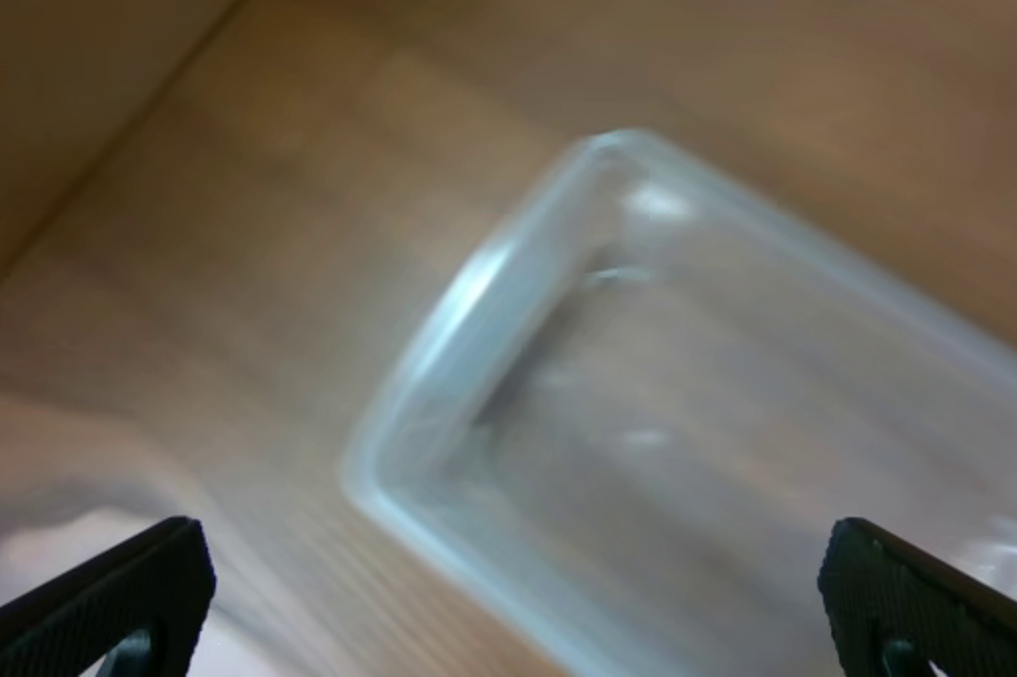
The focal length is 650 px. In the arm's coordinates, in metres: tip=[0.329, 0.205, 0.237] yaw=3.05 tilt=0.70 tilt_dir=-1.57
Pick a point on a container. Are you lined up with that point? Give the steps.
Container: pixel (678, 390)
Going straight down, the gripper lands at: (560, 497)
Error right in the picture ≈ 0.063 m
Error up in the picture ≈ 0.056 m
Picture right, in the arm's axes = (cos(yaw), sin(yaw)) = (cos(3.05), sin(3.05)) = (-0.996, 0.091)
Picture up, in the arm's axes = (-sin(yaw), cos(yaw)) = (-0.091, -0.996)
Move = error right × picture right + error up × picture up = 0.063 × (-0.996, 0.091) + 0.056 × (-0.091, -0.996) = (-0.068, -0.050) m
Target = tip + move = (0.329, 0.205) + (-0.068, -0.050) = (0.261, 0.155) m
Distance to move = √((-0.068)² + (-0.050)²) = 0.084 m
Lined up (within 0.02 m)? 0.084 ≥ 0.02, so no
